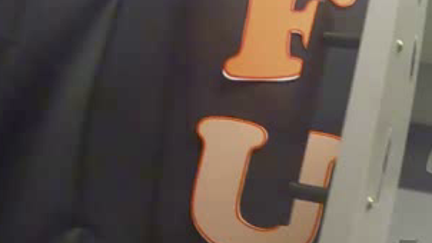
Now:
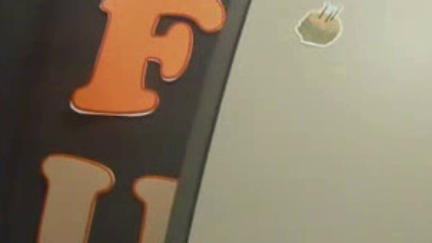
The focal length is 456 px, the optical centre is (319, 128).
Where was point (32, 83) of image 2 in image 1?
[181, 55]
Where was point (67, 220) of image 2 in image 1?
[223, 175]
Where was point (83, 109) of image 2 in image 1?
[235, 76]
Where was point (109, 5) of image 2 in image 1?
out of view
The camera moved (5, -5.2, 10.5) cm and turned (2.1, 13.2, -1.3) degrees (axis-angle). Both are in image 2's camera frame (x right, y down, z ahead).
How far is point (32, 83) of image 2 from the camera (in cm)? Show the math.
Same point in image 1: (181, 55)
Lens distortion: too large to triangulate
Estimated depth ≈ 73.7 cm
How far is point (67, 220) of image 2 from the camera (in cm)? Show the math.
Same point in image 1: (223, 175)
Lens distortion: too large to triangulate
Estimated depth ≈ 70.5 cm
